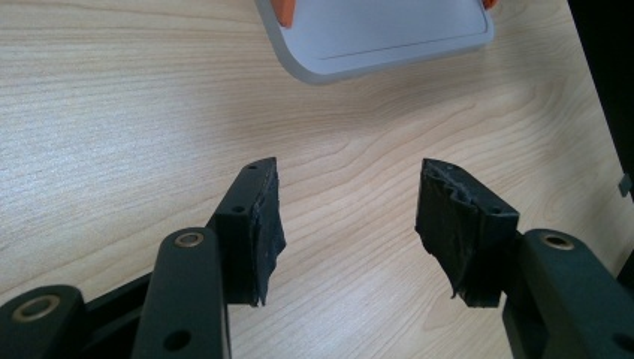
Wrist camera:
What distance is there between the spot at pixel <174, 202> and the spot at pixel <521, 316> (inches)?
5.1 inches

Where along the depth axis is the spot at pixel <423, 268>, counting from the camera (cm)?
21.9 centimetres

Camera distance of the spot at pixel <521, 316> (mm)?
69 millimetres

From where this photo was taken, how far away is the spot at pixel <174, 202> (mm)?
141 millimetres

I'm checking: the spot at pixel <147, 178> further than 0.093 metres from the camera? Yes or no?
yes

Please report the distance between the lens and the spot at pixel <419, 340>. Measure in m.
0.207 metres

